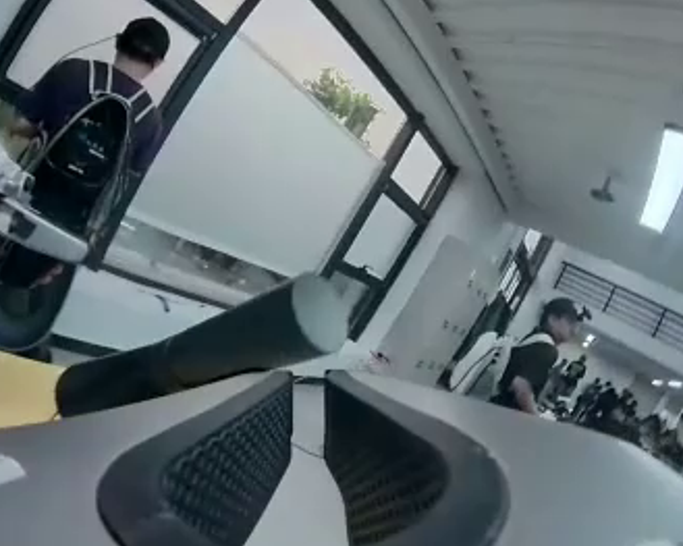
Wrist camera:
Query: Can you tell how far pixel 285,252 is from the camera, in meters?
Result: 2.42 metres
Query: pixel 154,13 further from lens than pixel 468,133
True or false?
Result: false
Query: For this image, determine the depth of pixel 262,129. Give it in meters.
Result: 1.84 metres
